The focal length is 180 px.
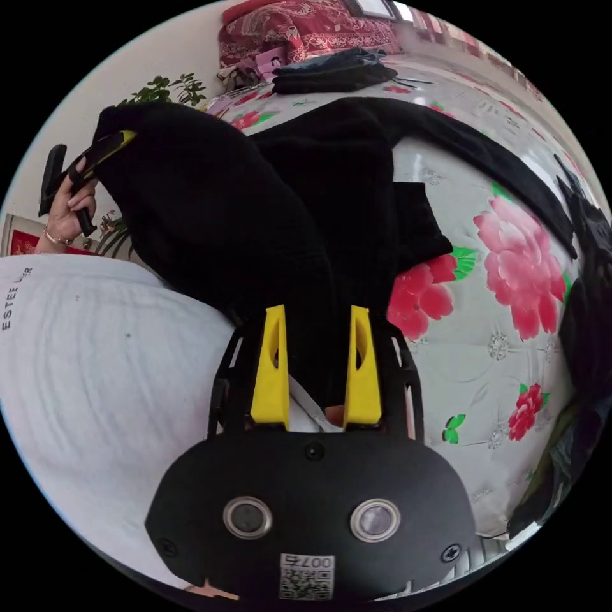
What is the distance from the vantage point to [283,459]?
0.041m
